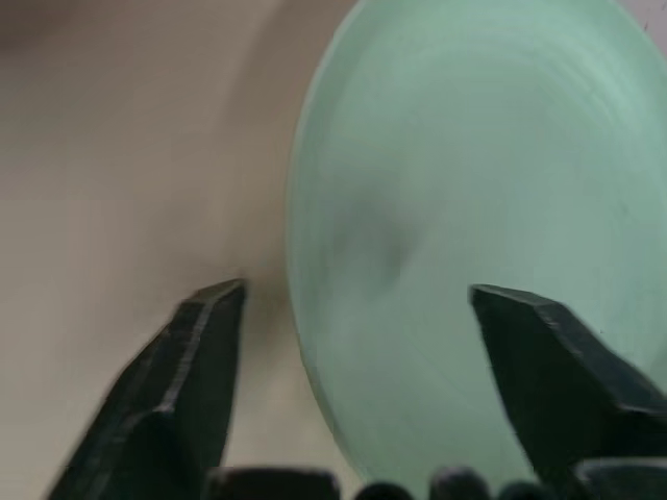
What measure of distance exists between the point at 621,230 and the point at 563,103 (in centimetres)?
6.1

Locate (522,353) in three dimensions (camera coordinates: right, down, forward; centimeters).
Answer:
(3.9, 2.1, 8.3)

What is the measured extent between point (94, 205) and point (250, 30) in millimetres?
61

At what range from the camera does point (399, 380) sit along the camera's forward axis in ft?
0.402

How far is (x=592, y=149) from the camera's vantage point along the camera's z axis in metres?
0.173

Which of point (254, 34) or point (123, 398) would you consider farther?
point (254, 34)

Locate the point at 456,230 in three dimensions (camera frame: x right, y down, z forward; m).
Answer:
(0.043, -0.006, 0.136)

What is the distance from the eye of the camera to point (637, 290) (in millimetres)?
173

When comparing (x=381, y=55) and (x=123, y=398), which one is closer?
(x=123, y=398)

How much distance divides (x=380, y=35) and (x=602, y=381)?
0.345 feet

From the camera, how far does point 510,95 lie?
0.496ft

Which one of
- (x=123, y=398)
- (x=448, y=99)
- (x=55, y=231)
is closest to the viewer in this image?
(x=123, y=398)

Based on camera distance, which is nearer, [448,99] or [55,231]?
[55,231]

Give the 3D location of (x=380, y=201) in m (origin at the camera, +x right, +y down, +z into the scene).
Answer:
(0.015, -0.014, 0.120)

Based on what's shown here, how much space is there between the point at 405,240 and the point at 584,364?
0.208ft

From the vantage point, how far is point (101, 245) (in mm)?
96

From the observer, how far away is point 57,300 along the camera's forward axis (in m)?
0.091

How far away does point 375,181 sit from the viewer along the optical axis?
0.393 ft

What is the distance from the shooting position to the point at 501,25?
146 mm

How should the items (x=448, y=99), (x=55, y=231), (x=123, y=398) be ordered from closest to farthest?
(x=123, y=398)
(x=55, y=231)
(x=448, y=99)

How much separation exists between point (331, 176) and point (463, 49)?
2.75 inches

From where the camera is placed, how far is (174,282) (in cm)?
10.1

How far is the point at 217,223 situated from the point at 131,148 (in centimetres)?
2.7
